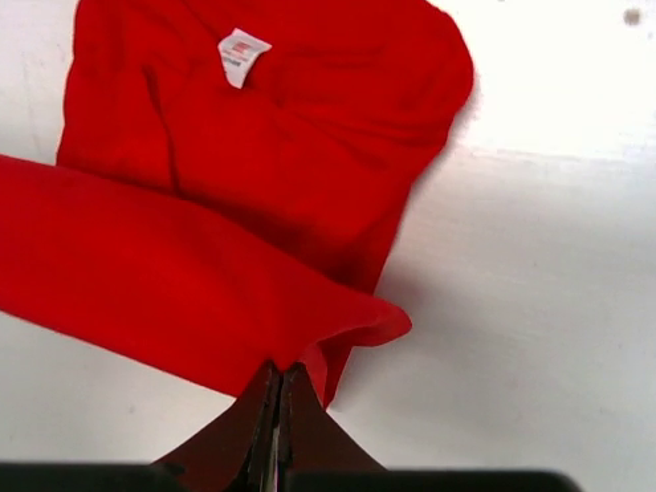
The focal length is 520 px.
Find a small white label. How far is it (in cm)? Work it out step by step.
Pixel: (240, 48)
Endpoints: (225, 72), (251, 36)
Size in the image = sqrt((251 - 225)^2 + (72 - 36)^2) = 44 px
Actual size: about 2.3 cm
Depth = focal length * actual size / size in the image = 520 * 2.3 / 44 = 27.2 cm
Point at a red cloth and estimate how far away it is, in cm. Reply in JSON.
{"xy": [310, 154], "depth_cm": 28.0}
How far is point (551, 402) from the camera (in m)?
0.281
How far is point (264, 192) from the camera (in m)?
0.293
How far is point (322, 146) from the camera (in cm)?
27.7
